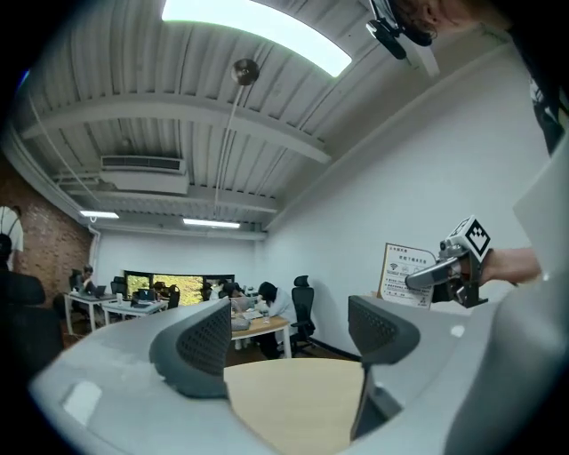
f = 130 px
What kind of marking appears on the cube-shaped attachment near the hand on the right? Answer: A black-and-white square fiducial marker
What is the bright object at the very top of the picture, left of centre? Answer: A ceiling light
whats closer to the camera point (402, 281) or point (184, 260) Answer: point (402, 281)
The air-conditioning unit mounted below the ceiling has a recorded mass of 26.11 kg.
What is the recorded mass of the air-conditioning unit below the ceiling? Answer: 26.11 kg
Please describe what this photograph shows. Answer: A wide-angle view from a gripper shows an office with people seated at desks, a corrugated ceiling, and a hand-worn device at the right beside a printed card.
